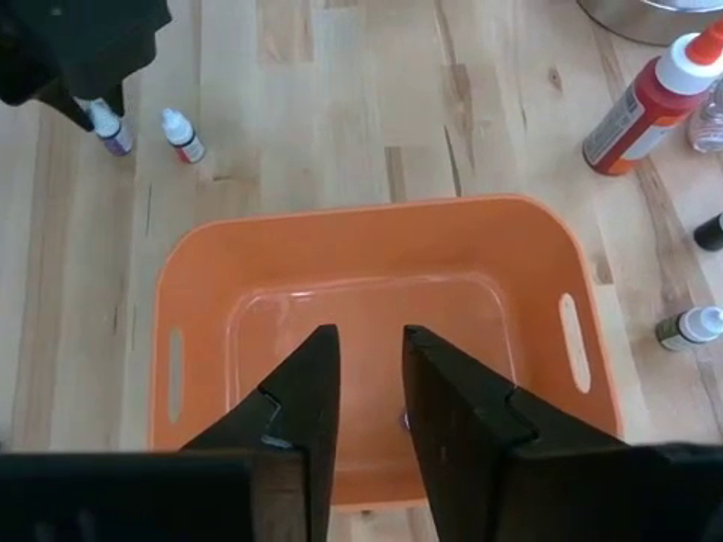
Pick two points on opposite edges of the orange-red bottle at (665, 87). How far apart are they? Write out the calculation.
Real size ≈ 3.3 cm
Edges: (645, 66), (689, 112)
Apparent size = √((689 - 645)² + (112 - 66)²) = 64 px
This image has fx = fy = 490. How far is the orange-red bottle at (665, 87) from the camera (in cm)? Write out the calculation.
Depth = focal length · real size / apparent size = 490 · 3.3 / 64 = 25.3 cm
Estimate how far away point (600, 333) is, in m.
0.221
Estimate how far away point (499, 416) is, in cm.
6.8
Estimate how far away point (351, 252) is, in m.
0.279
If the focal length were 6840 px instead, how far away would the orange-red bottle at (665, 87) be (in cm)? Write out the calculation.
Depth = focal length · real size / apparent size = 6840 · 3.3 / 64 = 352.7 cm
